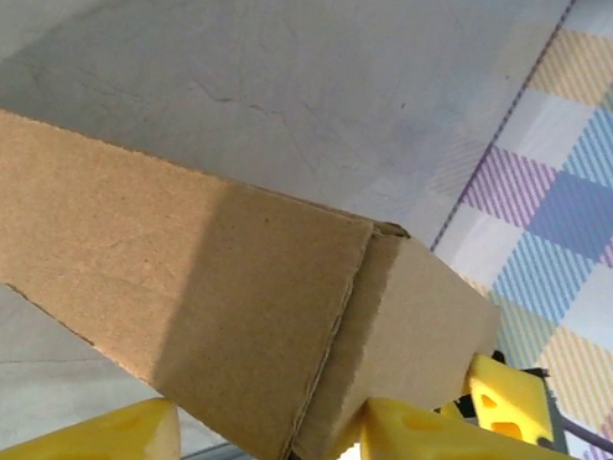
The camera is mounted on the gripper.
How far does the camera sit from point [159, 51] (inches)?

7.3

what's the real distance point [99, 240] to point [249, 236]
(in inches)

1.4

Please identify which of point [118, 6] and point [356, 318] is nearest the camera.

point [356, 318]

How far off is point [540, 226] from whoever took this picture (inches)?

25.3

